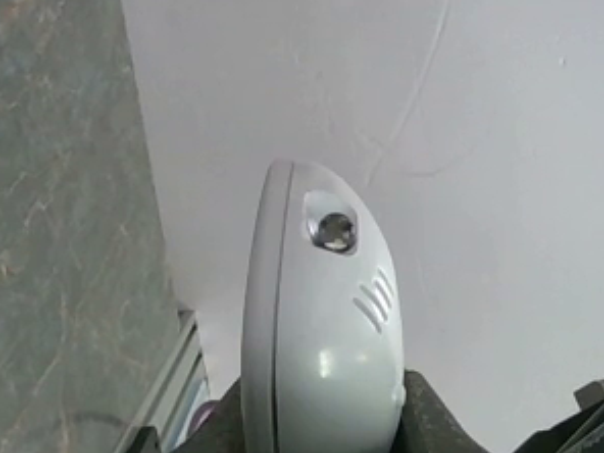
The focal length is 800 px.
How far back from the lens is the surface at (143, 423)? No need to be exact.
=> approx. 59 centimetres
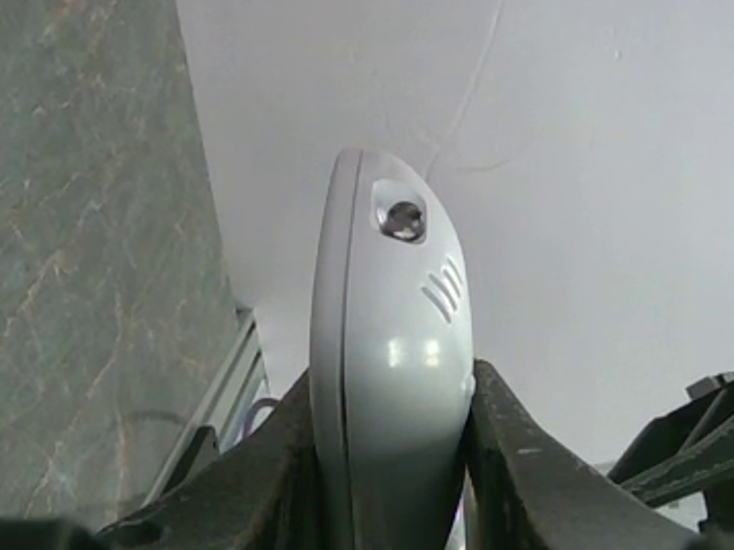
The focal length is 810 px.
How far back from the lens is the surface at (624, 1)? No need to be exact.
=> approx. 68 centimetres
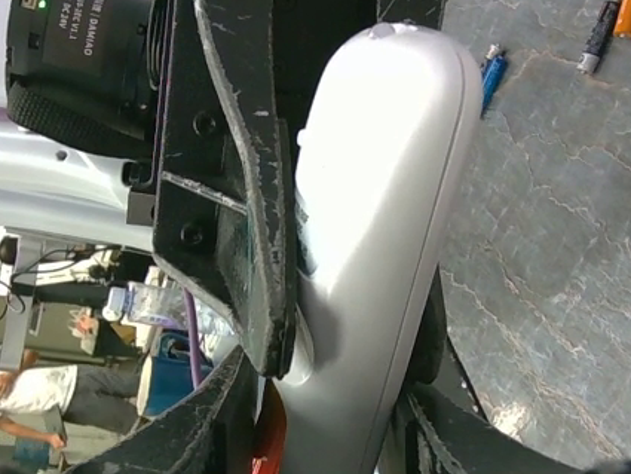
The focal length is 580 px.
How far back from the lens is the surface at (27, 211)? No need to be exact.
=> approx. 40 centimetres
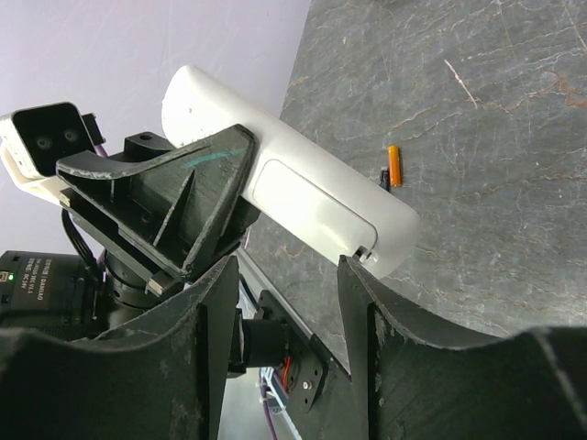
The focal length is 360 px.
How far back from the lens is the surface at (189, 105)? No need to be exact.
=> approx. 17 centimetres
